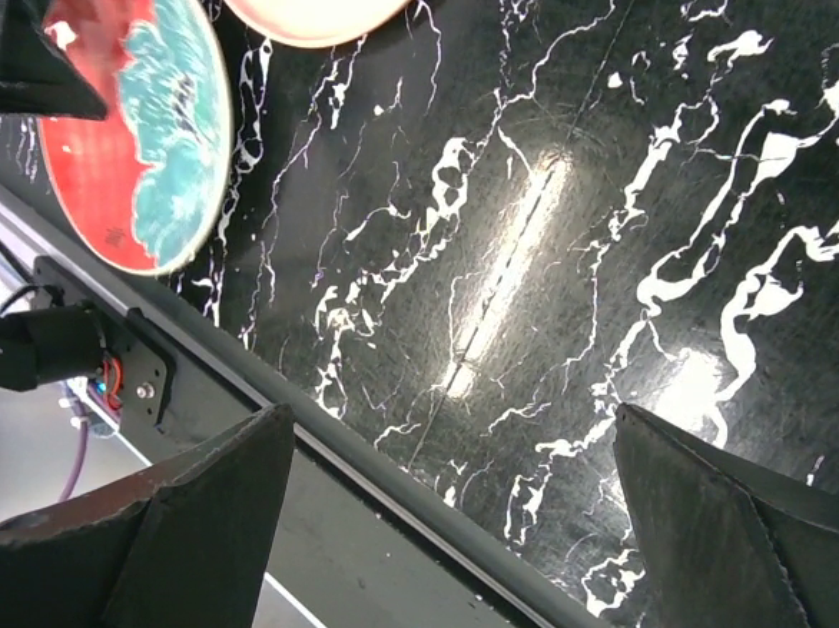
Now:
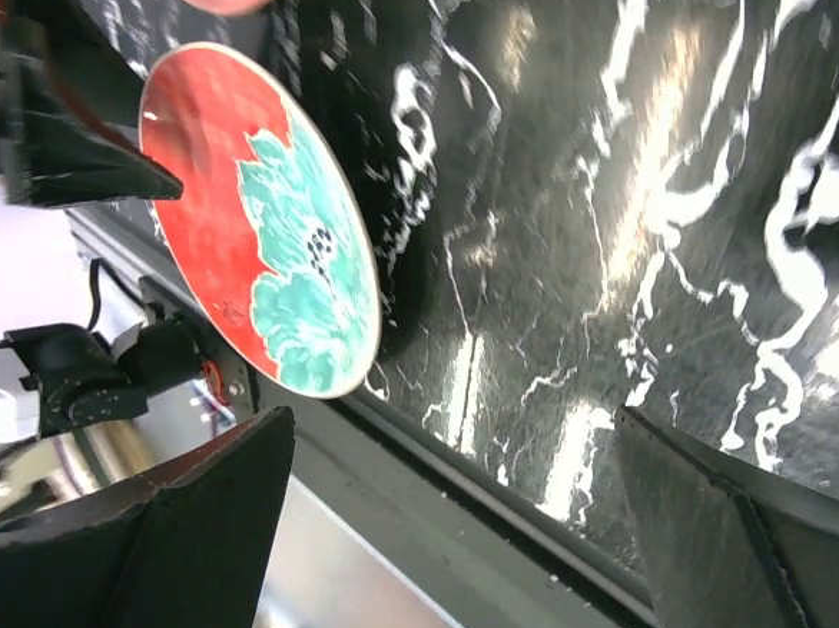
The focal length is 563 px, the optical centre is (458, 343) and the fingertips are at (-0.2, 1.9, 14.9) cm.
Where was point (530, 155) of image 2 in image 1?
[552, 228]
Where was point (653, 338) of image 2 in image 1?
[623, 384]
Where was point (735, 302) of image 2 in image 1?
[691, 364]
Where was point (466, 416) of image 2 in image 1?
[426, 440]
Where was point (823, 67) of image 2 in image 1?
[777, 218]
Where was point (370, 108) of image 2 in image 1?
[410, 158]
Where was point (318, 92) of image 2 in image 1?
[357, 131]
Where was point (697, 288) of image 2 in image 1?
[666, 350]
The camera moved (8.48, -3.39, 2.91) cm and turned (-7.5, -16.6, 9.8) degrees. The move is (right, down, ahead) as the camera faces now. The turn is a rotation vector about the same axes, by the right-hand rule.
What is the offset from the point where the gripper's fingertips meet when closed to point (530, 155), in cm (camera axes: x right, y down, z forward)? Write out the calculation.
Match in image 1: (552, 228)
Lens distortion: small
Without the rotation = (552, 228) rotated by (7.5, 16.6, -9.8) degrees = (709, 102)
Parallax in x = 709 − 530 = 179 px
Pixels from centre = 709 − 458 = 251 px
Depth = (focal length × move right − pixels from centre × move ahead) / parallax = (563 × 8.48 − 251 × 2.91) / 179 = (4774.24 − 730.41) / 179 = 4043.83 / 179 = 22.6 cm
Right of the camera = (x − centre x) × depth / focal length = (530 − 458) × 22.6 / 563 = 2.9 cm
Down from the camera = (y − centre y) × depth / focal length = (155 − 343) × 22.6 / 563 = -7.5 cm
Offset = (right, down, depth) − fingertips = (2.9, -7.5, 22.6) − (-0.2, 1.9, 14.9) = (3.1, -9.4, 7.7) cm
Would the fingertips close on that exact spot? no
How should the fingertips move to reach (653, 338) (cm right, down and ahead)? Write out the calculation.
Match in image 1: (623, 384)
Lens distortion: small
Without the rotation = (623, 384) rotated by (7.5, 16.6, -9.8) degrees = (822, 262)
Parallax in x = 822 − 653 = 169 px
Pixels from centre = 822 − 458 = 364 px
Depth = (focal length × move right − pixels from centre × move ahead) / parallax = (563 × 8.48 − 364 × 2.91) / 169 = (4774.24 − 1059.24) / 169 = 3715 / 169 = 22.0 cm
Right of the camera = (x − centre x) × depth / focal length = (653 − 458) × 22.0 / 563 = 7.6 cm
Down from the camera = (y − centre y) × depth / focal length = (338 − 343) × 22.0 / 563 = -0.2 cm
Offset = (right, down, depth) − fingertips = (7.6, -0.2, 22.0) − (-0.2, 1.9, 14.9) = (7.8, -2.1, 7.1) cm
Would the fingertips close on that exact spot? no
